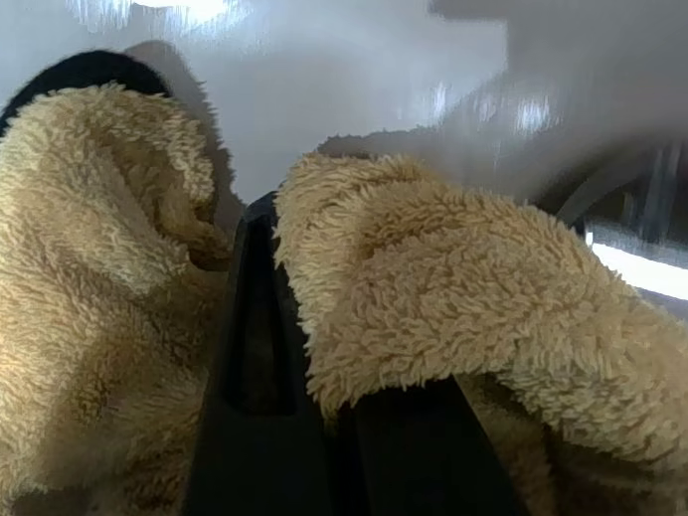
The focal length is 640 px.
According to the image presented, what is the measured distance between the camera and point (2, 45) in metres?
0.12

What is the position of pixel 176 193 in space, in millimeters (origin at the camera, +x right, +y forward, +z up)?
(-32, 120, 12)

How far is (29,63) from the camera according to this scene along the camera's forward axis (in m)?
0.12

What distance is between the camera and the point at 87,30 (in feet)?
0.39

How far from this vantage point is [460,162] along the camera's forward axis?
0.13 meters

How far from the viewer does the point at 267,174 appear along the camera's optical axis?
13.3cm

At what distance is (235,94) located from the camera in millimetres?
126

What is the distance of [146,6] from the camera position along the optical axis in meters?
0.12

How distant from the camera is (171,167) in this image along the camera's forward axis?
0.12m

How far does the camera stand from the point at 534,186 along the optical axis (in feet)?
0.44
